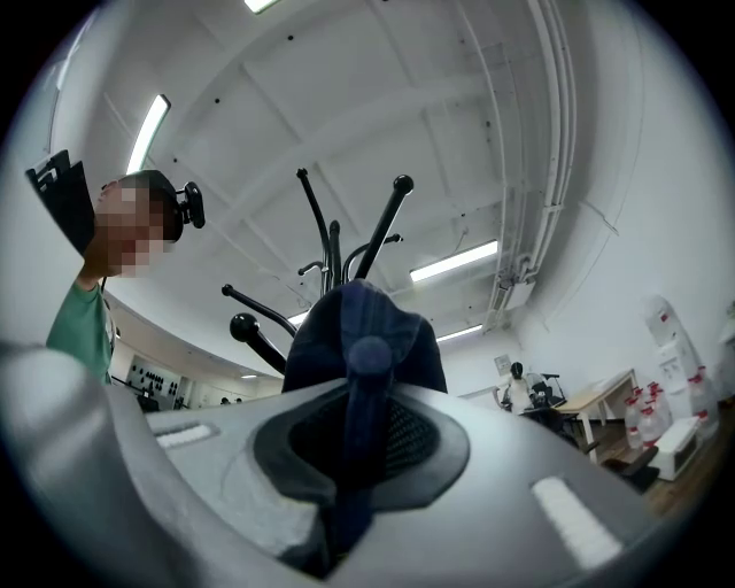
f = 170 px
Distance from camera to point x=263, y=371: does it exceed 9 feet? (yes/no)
yes
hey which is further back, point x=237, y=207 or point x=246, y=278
point x=246, y=278
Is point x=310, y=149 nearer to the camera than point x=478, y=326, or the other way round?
point x=310, y=149
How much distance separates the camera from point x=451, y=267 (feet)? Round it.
~7 feet
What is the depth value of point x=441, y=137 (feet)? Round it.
~6 feet
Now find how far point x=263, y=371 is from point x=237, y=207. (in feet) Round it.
~13 feet
